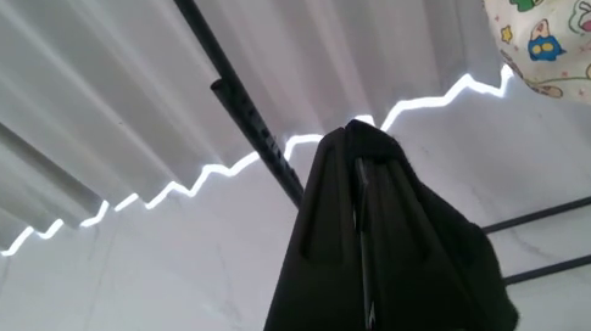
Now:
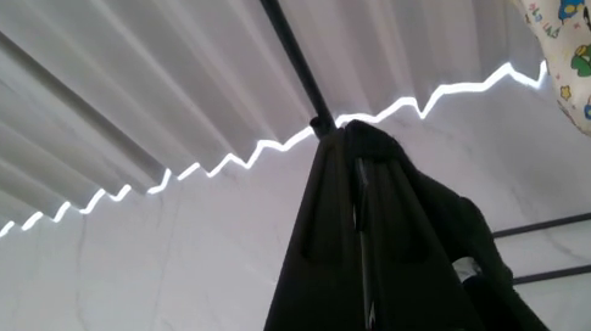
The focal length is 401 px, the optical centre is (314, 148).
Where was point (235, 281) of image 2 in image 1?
[173, 318]
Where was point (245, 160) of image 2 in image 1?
[189, 187]
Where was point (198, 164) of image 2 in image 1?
[135, 195]
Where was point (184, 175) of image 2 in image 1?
[122, 206]
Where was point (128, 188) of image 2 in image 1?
[60, 223]
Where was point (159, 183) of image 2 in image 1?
[94, 214]
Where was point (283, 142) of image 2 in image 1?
[230, 167]
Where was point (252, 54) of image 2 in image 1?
[187, 59]
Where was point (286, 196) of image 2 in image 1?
[233, 218]
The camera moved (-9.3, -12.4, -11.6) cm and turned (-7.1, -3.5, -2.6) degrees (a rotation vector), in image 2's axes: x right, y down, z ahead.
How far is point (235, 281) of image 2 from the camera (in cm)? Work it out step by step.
Same point in image 1: (173, 318)
Lens distortion: small
Corrected for the turn = (173, 318) rotated by (7.1, 3.5, 2.6) degrees = (199, 254)
Disparity in x = 199 - 235 = -36 px
Pixels from centre = 199 - 314 = -115 px
Depth = (focal length * move right - pixels from centre * move ahead) / disparity = (401 * (-9.3) - (-115) * (-11.6)) / (-36) = (-3729.3 - 1334) / (-36) = -5063.3 / (-36) = 140.6 cm
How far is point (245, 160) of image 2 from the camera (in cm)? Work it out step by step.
Same point in image 1: (189, 187)
Lens distortion: small
Corrected for the turn = (189, 187) rotated by (7.1, 3.5, 2.6) degrees = (215, 132)
Disparity in x = 215 - 245 = -30 px
Pixels from centre = 215 - 314 = -99 px
Depth = (focal length * move right - pixels from centre * move ahead) / disparity = (401 * (-9.3) - (-99) * (-11.6)) / (-30) = (-3729.3 - 1148.4) / (-30) = -4877.7 / (-30) = 162.6 cm
